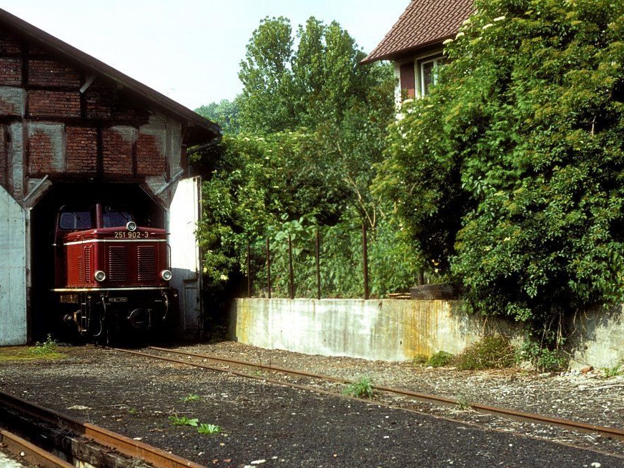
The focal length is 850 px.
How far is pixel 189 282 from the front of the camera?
20680 mm

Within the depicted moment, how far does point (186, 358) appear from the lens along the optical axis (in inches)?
637

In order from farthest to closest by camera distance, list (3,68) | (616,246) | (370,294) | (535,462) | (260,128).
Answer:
(260,128)
(3,68)
(370,294)
(616,246)
(535,462)

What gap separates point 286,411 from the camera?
924cm

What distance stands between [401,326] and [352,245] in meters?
2.67

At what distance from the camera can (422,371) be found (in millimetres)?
12709

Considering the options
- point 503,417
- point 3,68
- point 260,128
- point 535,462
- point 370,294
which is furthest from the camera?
point 260,128

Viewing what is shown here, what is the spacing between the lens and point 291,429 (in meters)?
8.08

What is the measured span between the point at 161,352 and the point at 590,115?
1009cm

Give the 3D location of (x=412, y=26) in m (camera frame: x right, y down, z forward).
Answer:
(3.11, -6.45, 26.43)

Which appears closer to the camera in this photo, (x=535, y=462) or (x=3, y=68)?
(x=535, y=462)

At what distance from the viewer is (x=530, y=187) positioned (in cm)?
1191

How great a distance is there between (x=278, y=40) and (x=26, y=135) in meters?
42.7

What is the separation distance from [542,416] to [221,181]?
1547cm

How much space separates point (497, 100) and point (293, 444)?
285 inches

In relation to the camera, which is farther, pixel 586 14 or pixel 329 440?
pixel 586 14

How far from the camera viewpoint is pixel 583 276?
36.5ft

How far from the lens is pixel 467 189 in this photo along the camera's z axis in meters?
12.7

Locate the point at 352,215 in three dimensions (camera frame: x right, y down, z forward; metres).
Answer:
(1.25, -0.58, 26.48)

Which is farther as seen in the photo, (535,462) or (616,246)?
(616,246)

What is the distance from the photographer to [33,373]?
13761 mm

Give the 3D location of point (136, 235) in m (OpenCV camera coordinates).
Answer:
(-3.90, 0.03, 18.94)

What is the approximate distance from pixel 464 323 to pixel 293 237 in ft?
21.6
